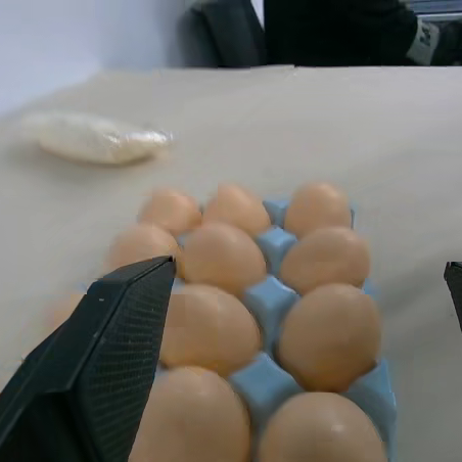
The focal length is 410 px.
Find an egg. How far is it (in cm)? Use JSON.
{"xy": [320, 444], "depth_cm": 11.7}
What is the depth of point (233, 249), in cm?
20.6
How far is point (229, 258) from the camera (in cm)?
20.1
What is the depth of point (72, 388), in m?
0.056
